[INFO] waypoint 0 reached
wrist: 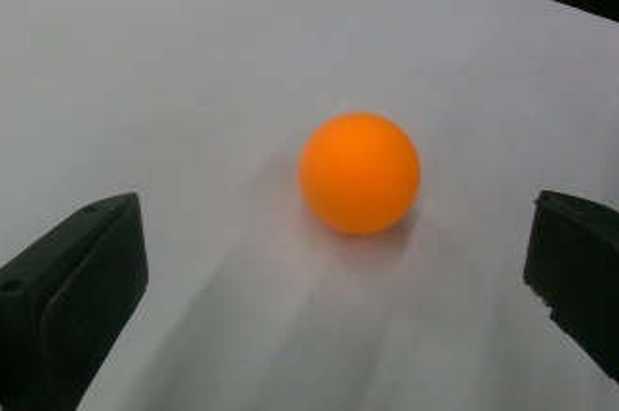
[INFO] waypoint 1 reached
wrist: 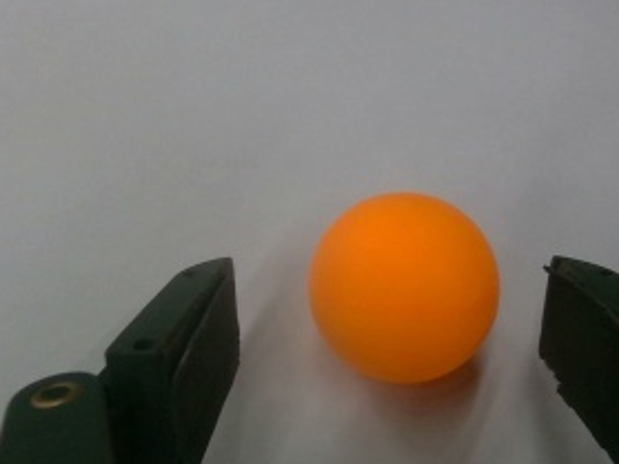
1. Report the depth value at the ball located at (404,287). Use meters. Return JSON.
{"estimate_m": 0.087}
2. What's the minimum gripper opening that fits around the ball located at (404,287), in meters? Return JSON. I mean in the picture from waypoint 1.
{"estimate_m": 0.037}
